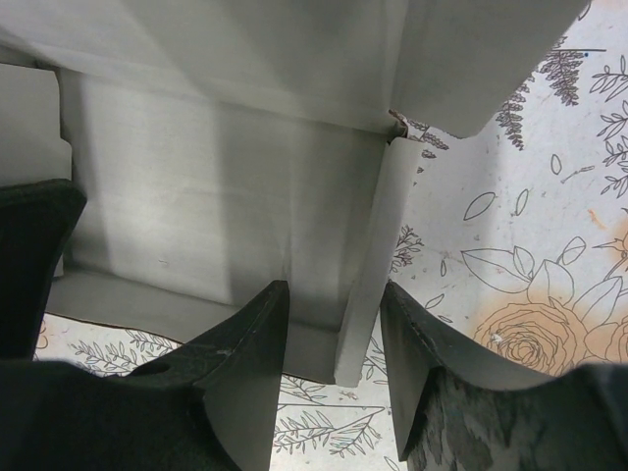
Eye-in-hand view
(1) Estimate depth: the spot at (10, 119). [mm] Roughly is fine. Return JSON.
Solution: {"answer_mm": 146}
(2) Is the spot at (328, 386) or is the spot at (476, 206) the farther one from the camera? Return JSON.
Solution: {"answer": "spot at (328, 386)"}
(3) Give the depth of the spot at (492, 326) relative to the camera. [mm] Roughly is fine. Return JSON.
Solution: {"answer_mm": 148}
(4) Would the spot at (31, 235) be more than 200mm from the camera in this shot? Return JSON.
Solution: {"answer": false}
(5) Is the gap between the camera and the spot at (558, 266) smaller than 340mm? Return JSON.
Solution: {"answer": true}
